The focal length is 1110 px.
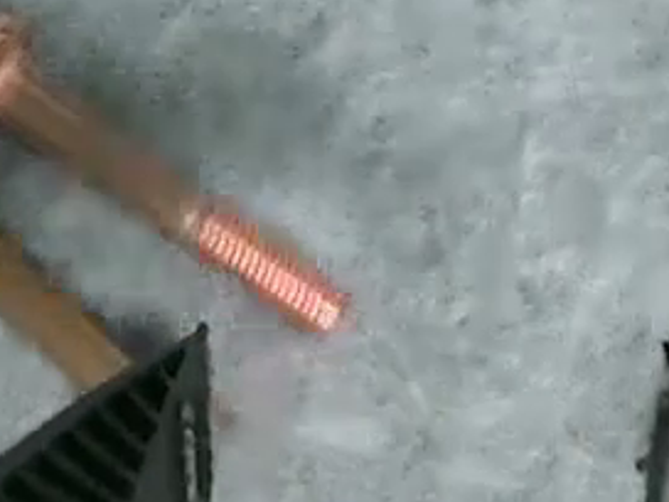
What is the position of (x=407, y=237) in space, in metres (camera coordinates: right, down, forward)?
(0.012, -0.002, 0.185)

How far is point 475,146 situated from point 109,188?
0.206 ft

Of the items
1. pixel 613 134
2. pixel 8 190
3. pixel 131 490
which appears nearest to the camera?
pixel 131 490

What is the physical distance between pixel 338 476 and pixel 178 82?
2.69 inches

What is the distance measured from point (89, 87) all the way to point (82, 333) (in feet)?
0.133

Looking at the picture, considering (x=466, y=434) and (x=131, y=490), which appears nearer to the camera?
(x=131, y=490)

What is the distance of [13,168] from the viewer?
172 mm

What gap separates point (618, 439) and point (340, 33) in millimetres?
82

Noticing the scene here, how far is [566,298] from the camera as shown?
0.190 metres

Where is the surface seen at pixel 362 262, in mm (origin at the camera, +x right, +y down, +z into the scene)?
(5, 2, 183)

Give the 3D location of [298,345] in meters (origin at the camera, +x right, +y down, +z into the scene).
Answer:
(-0.006, 0.015, 0.180)

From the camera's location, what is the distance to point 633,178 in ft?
0.641

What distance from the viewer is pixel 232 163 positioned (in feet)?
0.591

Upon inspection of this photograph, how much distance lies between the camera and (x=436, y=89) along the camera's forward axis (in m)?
0.189

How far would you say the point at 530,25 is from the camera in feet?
0.638

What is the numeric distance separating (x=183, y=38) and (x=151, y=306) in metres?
0.044

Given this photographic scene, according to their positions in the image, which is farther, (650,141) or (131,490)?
(650,141)

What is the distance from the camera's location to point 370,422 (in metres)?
0.181

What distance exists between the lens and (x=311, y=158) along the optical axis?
18.3cm

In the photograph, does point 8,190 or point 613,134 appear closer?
point 8,190

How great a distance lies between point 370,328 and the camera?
0.599 ft

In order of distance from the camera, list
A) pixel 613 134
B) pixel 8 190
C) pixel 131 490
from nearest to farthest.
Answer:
pixel 131 490 → pixel 8 190 → pixel 613 134

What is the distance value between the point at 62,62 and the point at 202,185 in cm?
3.0
